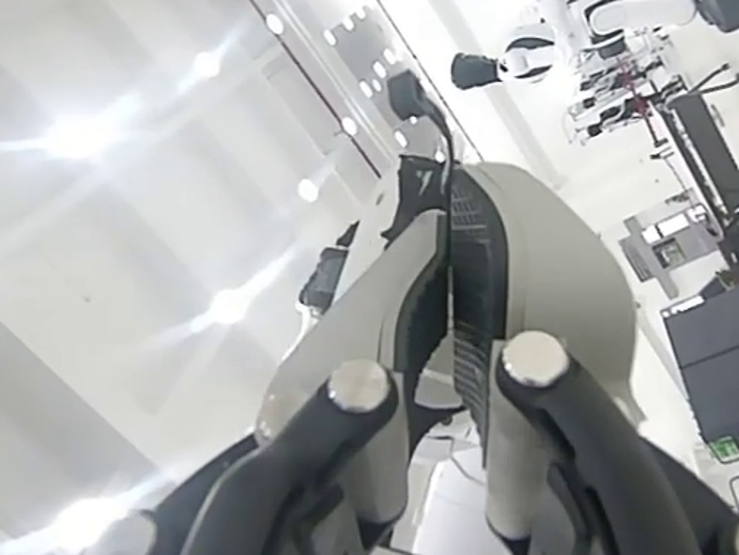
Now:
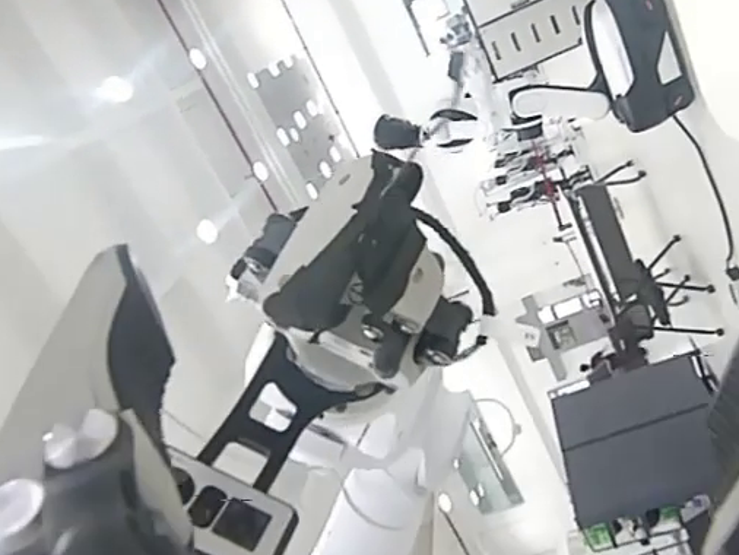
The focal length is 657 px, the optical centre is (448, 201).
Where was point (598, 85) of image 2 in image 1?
out of view
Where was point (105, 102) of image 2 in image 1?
[198, 80]
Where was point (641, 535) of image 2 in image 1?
out of view
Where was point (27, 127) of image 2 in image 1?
[133, 114]
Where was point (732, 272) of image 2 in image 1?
out of view
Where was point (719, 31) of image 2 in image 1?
out of view
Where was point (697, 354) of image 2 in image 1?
out of view
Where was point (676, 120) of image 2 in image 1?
out of view
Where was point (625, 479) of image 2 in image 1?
out of view
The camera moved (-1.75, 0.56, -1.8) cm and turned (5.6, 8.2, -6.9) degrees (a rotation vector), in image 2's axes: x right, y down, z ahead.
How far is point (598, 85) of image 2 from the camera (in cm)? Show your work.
In image 1: out of view, so can't triangulate
Depth ≈ 332.6 cm
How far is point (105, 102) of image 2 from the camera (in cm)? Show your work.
In image 1: (198, 80)
Lens distortion: small
With the camera's turn undone = (198, 80) rotated by (-5.6, -8.2, 6.9) degrees = (102, 103)
Shift in x = 102 - 105 = -3 px, too small to triangulate
Depth ≈ 623.4 cm
